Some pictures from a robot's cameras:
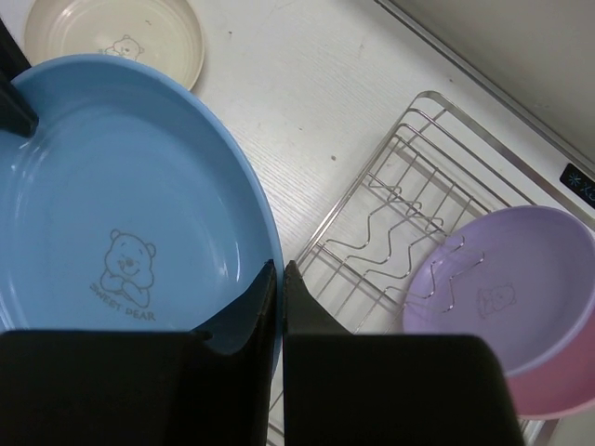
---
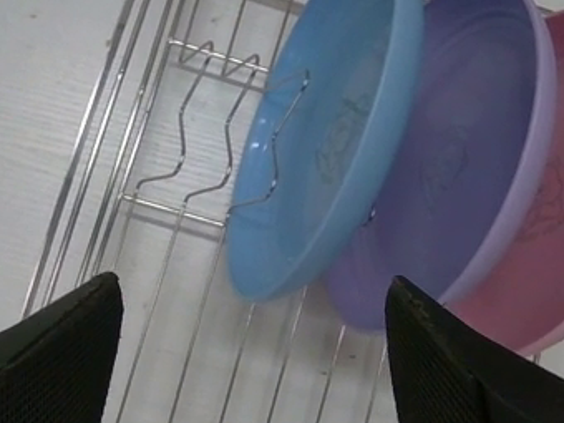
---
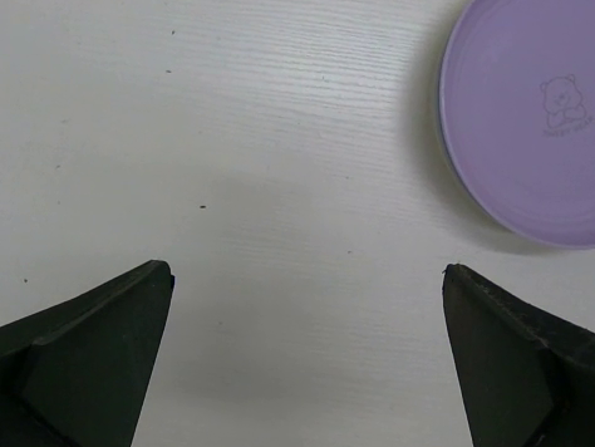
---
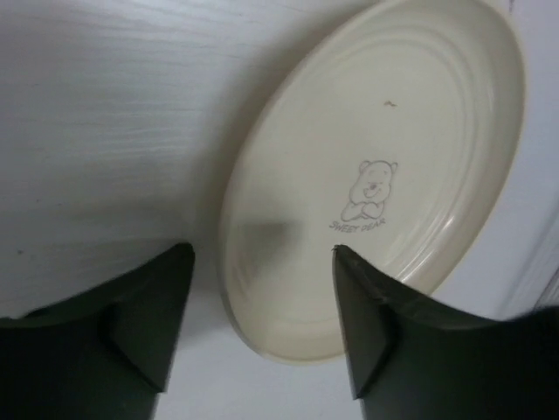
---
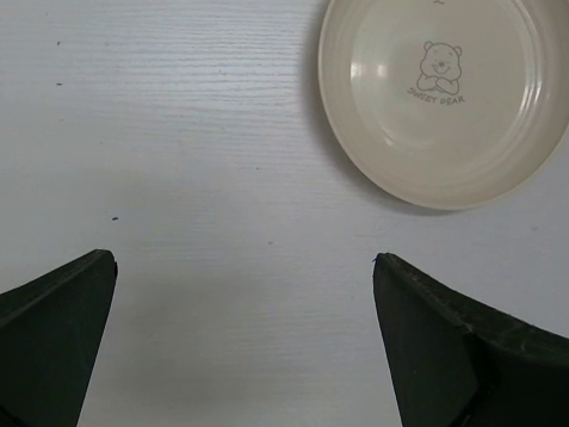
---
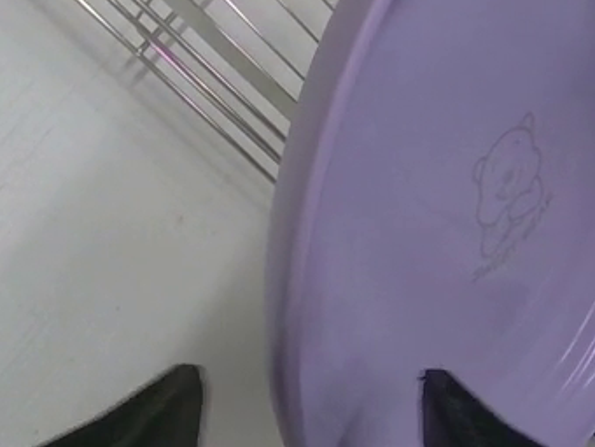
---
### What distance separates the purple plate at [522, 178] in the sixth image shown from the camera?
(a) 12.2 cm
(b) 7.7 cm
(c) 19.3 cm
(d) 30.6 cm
c

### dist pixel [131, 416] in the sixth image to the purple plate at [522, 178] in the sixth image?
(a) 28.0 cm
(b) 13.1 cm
b

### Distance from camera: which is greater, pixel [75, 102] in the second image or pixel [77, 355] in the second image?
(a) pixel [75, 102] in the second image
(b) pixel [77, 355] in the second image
a

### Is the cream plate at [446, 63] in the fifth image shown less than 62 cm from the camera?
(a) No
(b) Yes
b

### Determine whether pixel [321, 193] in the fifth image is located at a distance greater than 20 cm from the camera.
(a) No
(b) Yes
b

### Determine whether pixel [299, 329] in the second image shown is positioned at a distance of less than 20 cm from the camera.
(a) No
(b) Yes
a

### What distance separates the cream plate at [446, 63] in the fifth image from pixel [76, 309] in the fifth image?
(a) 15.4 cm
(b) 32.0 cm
b

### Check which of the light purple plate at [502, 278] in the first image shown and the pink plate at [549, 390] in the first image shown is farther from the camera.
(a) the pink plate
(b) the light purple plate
b

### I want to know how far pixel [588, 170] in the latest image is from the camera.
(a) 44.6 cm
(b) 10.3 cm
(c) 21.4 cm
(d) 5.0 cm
c

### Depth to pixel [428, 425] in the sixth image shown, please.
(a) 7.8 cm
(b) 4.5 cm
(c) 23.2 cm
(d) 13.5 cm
d

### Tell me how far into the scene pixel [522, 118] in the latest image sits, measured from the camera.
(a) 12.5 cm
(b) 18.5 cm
b

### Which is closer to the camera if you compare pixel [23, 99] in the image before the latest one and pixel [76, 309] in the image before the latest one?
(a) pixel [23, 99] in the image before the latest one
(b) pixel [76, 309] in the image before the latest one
b

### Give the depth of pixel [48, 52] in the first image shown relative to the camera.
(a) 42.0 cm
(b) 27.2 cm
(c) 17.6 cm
a

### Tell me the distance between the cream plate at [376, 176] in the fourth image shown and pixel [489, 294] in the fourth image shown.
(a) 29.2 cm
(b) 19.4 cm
a

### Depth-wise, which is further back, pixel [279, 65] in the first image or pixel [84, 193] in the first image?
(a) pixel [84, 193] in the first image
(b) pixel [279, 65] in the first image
b

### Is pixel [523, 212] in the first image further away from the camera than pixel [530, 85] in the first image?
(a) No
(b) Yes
a

